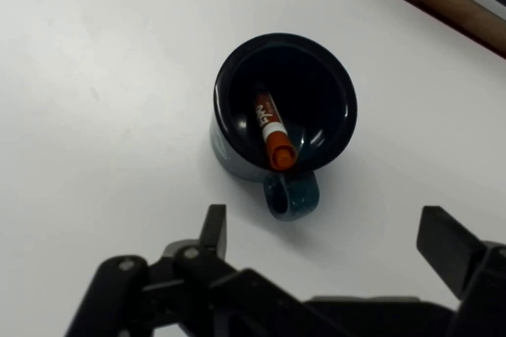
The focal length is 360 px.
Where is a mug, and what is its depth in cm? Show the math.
Location: (280, 60)
Edges: (214, 89), (340, 152)
Apparent size = √((340 - 214)² + (152 - 89)²) = 141 px
Real size ≈ 9.9 cm
Distance = focal length × real size / apparent size = 360 × 9.9 / 141 = 25.3 cm
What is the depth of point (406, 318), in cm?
8.9
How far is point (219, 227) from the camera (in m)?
0.135
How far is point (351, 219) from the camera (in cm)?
35.5
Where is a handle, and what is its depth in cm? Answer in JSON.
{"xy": [291, 189], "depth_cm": 26.2}
